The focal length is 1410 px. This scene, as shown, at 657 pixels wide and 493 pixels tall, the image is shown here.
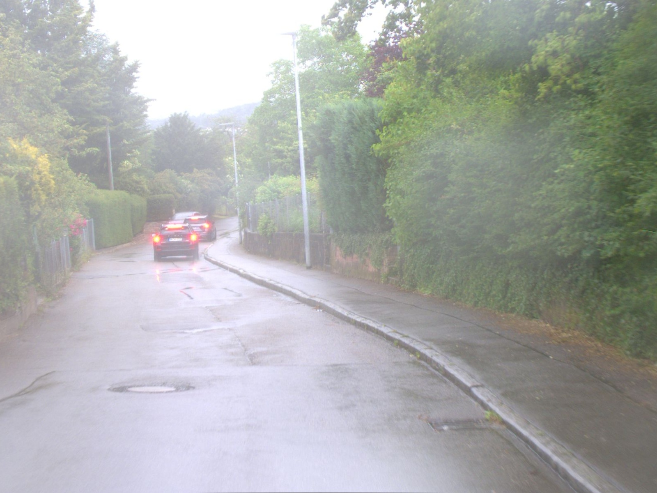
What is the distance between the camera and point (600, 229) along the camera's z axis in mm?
12977

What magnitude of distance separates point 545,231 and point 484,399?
181 inches

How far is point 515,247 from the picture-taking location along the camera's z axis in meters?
17.5

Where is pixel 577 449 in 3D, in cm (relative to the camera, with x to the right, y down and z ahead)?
(153, 124, 866)

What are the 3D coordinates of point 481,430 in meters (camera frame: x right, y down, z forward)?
(1.11, 1.33, 10.23)

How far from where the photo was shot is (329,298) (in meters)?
24.9

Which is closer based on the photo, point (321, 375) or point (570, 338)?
point (321, 375)

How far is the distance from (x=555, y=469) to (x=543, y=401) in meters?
2.58

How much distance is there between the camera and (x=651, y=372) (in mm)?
11816

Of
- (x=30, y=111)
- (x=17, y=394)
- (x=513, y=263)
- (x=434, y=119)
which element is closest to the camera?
(x=17, y=394)

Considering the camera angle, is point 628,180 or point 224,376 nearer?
point 628,180

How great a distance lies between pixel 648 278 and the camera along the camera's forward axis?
483 inches

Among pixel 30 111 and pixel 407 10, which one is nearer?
pixel 407 10

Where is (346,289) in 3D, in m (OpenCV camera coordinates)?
(0.35, 0.81, 26.88)

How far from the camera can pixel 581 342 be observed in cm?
1434

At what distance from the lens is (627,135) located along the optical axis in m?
11.2

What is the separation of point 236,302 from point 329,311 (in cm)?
390

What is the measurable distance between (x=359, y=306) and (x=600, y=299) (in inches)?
329

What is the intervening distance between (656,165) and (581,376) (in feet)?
6.58

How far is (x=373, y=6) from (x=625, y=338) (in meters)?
4.60

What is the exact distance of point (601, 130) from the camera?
12941mm

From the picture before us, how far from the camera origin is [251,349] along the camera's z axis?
17.2 meters

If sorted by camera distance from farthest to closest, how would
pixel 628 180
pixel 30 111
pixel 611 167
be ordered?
1. pixel 30 111
2. pixel 611 167
3. pixel 628 180
